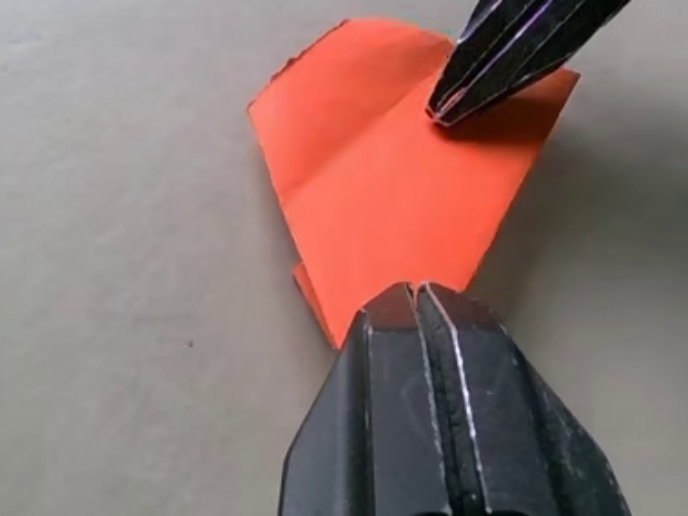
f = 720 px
1. Answer this for the image: pixel [538, 84] closer to the camera than pixel [487, 324]?
nope
2. What's the depth of pixel [46, 164] in this frame, in cm? Number only.
17.5
3. Say the depth of pixel [166, 380]. Measure in cm. Number only.
14.7
